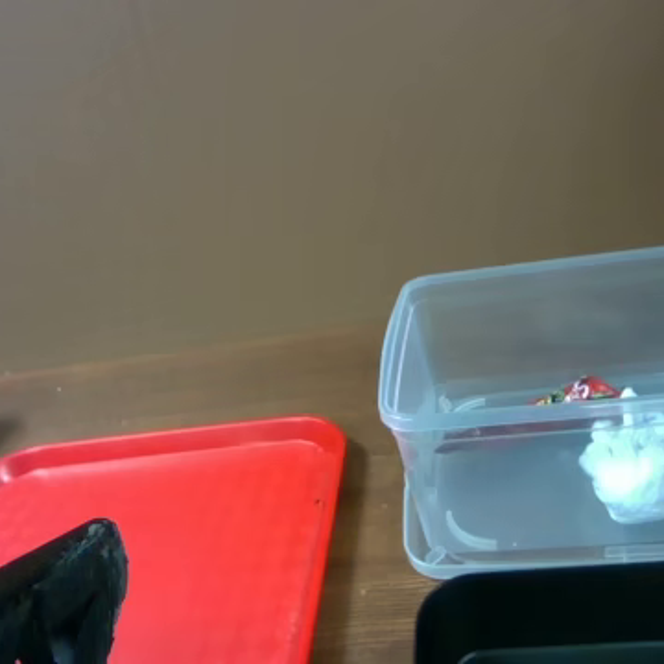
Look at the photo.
1. how far away is the red tray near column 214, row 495 from the camera in this shot
~16.3 inches
2. How far do I shift left or right to line up with the red tray?
5.4 inches left
